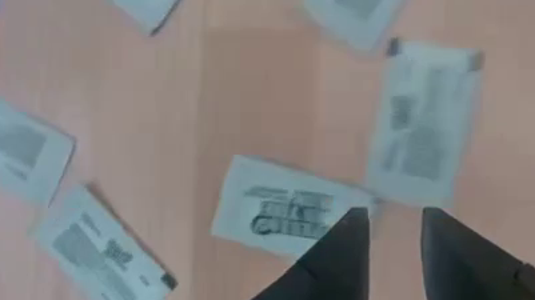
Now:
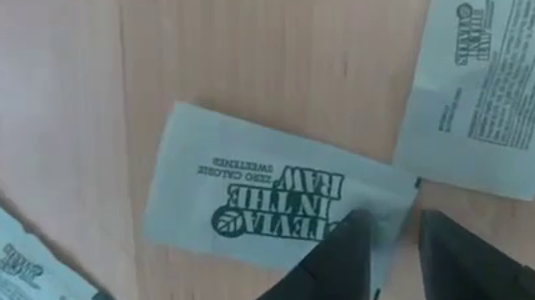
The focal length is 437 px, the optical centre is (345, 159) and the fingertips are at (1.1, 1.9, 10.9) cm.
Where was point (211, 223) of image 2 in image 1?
[250, 226]
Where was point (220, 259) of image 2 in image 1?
[255, 249]
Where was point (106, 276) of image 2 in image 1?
[172, 263]
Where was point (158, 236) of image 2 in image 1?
[219, 234]
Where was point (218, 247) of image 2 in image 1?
[254, 241]
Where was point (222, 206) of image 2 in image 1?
[257, 215]
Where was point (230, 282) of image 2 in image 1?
[254, 267]
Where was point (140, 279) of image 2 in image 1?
[197, 264]
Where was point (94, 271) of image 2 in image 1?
[165, 259]
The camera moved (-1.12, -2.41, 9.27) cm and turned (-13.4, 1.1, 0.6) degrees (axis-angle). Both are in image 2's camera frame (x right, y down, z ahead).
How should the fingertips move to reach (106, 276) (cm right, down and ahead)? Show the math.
In image 1: (172, 263)
Lens distortion: small
With the camera's turn undone = (172, 263) rotated by (13.4, -1.1, -0.6) degrees = (168, 161)
Disparity in y = 161 - 276 = -115 px
Pixels from centre = 161 - 159 = 2 px
Depth = (focal length × move down - pixels from centre × move ahead) / disparity = (437 × (-2.41) - 2 × 9.27) / (-115) = (-1053.17 - 18.54) / (-115) = -1071.71 / (-115) = 9.3 cm
Right of the camera = (x - centre x) × depth / focal length = (106 - 345) × 9.3 / 437 = -5.1 cm
Down from the camera = (y - centre y) × depth / focal length = (276 - 159) × 9.3 / 437 = 2.5 cm
Offset = (right, down, depth) - fingertips = (-5.1, 2.5, 9.3) - (1.1, 1.9, 10.9) = (-6.2, 0.6, -1.6) cm
Would the fingertips close on that exact spot? no
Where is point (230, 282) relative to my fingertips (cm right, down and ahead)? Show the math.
In image 1: (254, 267)
Lens distortion: small
With the camera's turn undone = (254, 267) rotated by (13.4, -1.1, -0.6) degrees = (249, 164)
Disparity in y = 164 - 282 = -118 px
Pixels from centre = 164 - 159 = 5 px
Depth = (focal length × move down - pixels from centre × move ahead) / disparity = (437 × (-2.41) - 5 × 9.27) / (-118) = (-1053.17 - 46.35) / (-118) = -1099.52 / (-118) = 9.3 cm
Right of the camera = (x - centre x) × depth / focal length = (230 - 345) × 9.3 / 437 = -2.4 cm
Down from the camera = (y - centre y) × depth / focal length = (282 - 159) × 9.3 / 437 = 2.6 cm
Offset = (right, down, depth) - fingertips = (-2.4, 2.6, 9.3) - (1.1, 1.9, 10.9) = (-3.5, 0.7, -1.6) cm
Would the fingertips close on that exact spot? maybe
